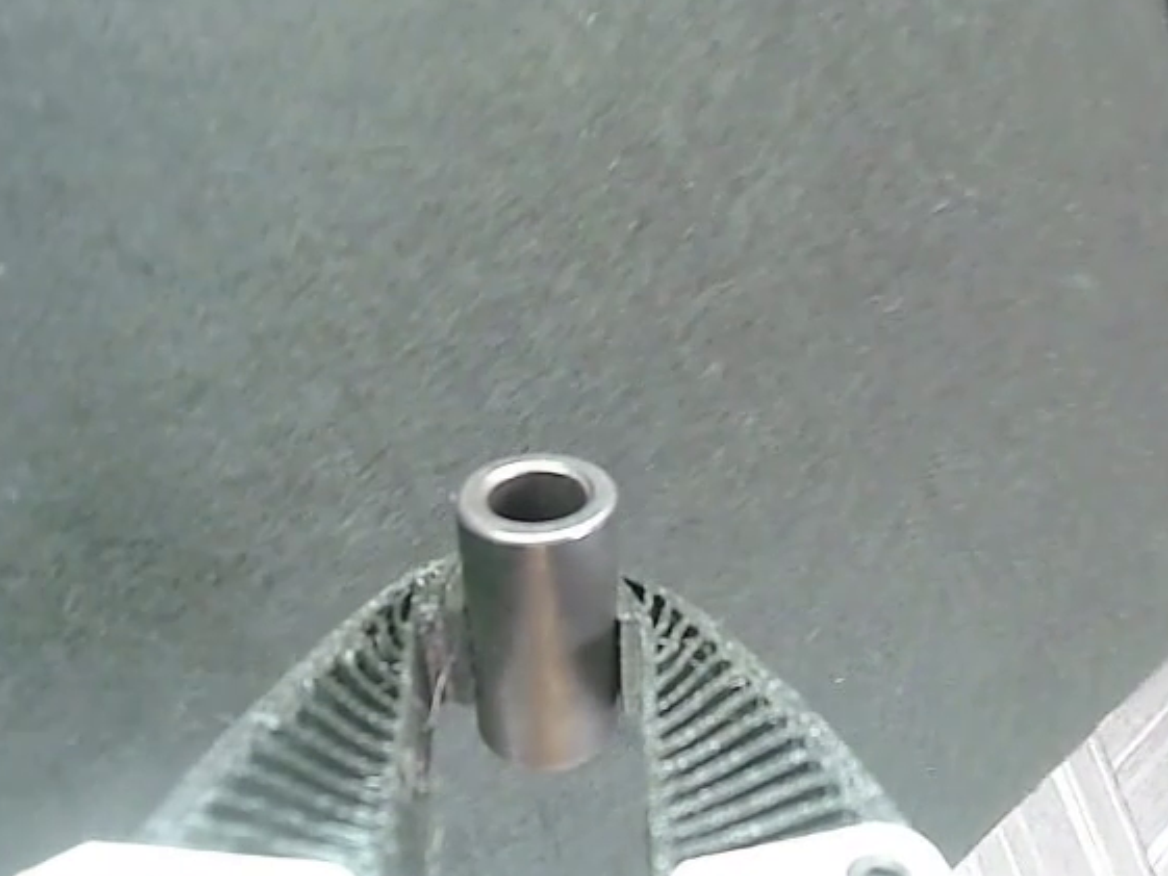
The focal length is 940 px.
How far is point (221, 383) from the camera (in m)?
0.17
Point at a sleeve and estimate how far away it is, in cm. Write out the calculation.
Position in the image: (534, 635)
Edges: (535, 454), (543, 768)
Apparent span = sqrt((543 - 535)^2 + (768 - 454)^2) = 314 px
True span ≈ 4.0 cm
Depth = focal length * true span / apparent span = 940 * 4.0 / 314 = 12.0 cm
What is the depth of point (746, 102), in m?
0.24
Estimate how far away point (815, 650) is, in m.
0.22
